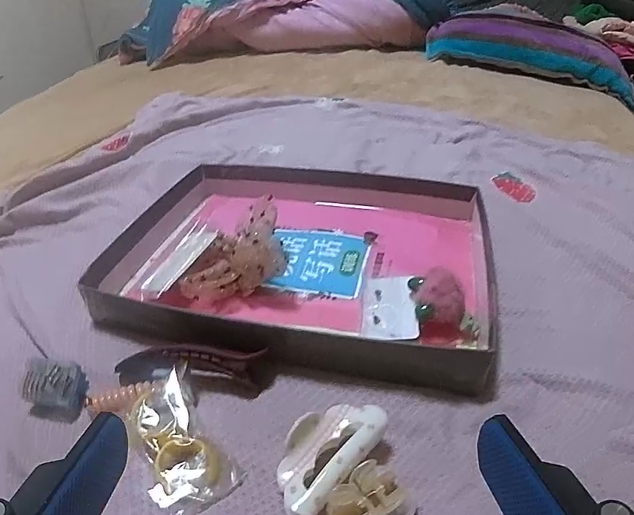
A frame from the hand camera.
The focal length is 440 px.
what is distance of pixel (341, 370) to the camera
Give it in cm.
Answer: 27.8
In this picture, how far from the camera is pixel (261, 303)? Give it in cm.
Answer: 34.0
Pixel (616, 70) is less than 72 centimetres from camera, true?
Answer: no
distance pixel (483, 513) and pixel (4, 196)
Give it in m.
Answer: 0.632
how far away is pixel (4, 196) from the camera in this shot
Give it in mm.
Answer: 489
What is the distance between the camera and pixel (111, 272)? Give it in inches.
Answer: 13.8
